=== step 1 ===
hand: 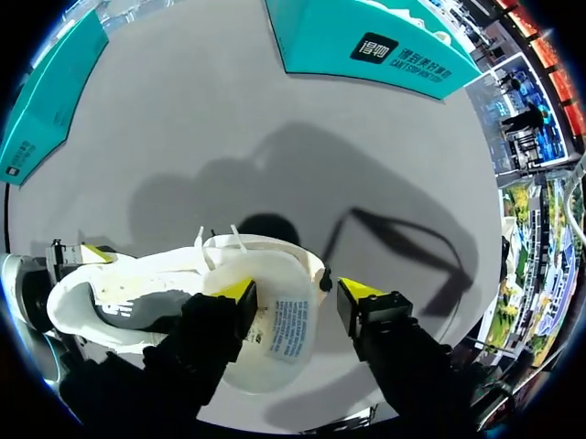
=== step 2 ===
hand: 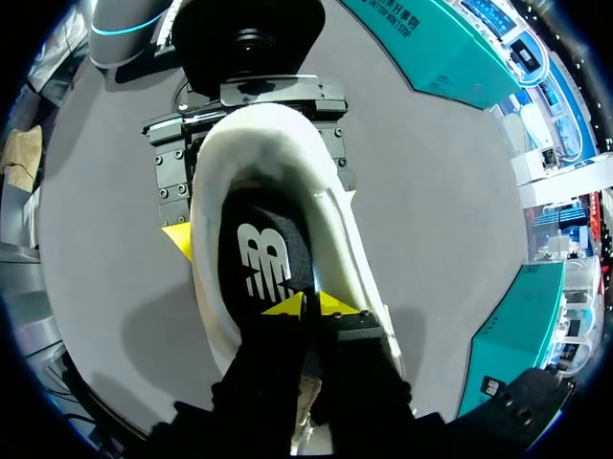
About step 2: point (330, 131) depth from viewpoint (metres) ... 0.124
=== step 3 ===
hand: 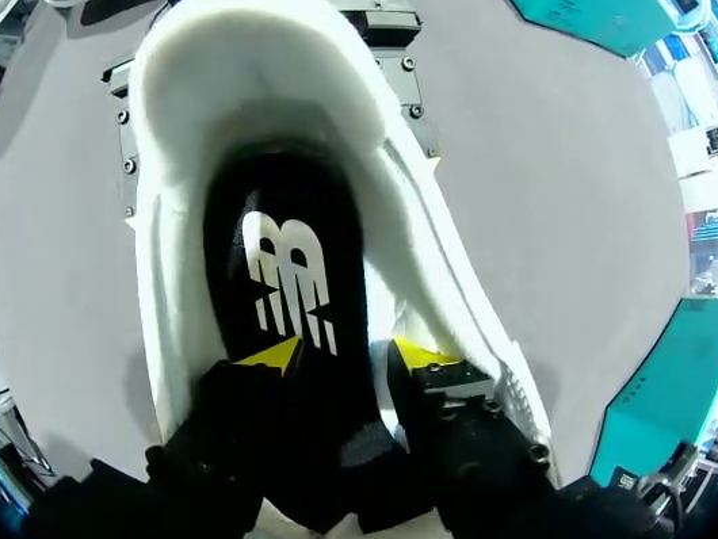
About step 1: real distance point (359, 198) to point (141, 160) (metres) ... 0.273
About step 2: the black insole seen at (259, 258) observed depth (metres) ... 0.119
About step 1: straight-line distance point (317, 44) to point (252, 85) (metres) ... 0.099
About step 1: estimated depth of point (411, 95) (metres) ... 0.274
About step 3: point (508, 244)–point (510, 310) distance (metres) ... 0.042
